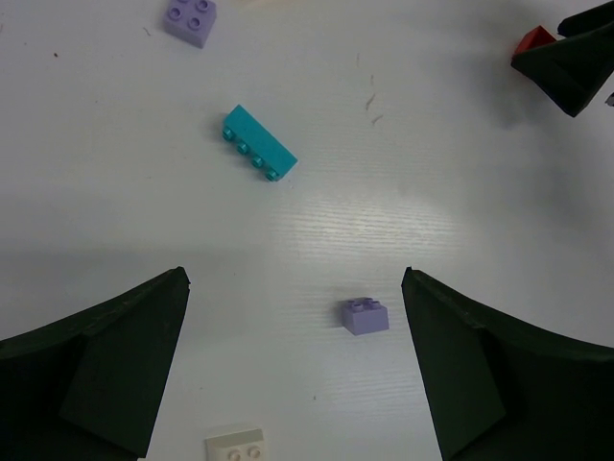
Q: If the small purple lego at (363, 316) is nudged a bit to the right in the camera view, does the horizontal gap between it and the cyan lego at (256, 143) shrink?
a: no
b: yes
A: a
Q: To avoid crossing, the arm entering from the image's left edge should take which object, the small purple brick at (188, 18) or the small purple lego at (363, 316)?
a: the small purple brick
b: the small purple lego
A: a
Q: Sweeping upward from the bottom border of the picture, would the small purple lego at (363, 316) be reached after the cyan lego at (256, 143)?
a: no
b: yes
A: a
